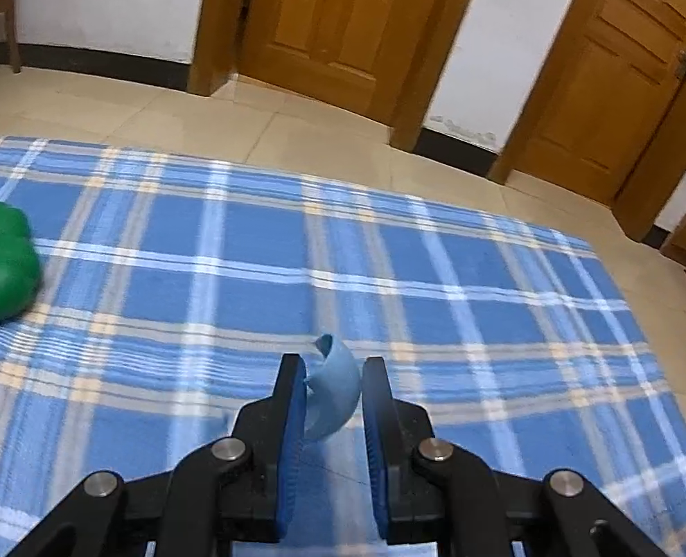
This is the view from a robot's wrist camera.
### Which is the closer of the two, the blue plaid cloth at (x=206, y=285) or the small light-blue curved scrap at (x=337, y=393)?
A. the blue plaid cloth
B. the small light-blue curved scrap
B

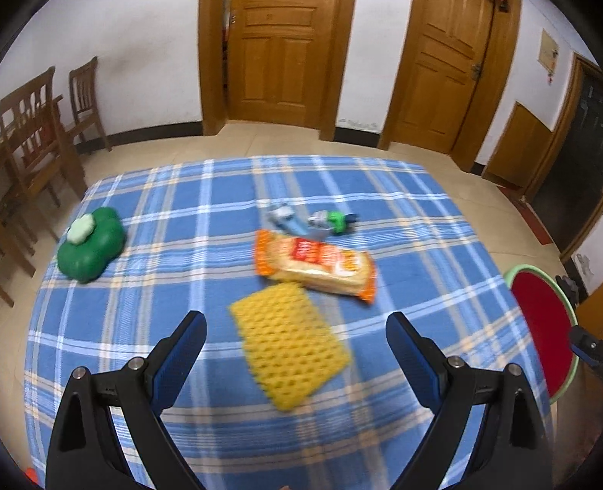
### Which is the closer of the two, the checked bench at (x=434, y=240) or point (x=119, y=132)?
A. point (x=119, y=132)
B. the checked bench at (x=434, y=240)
B

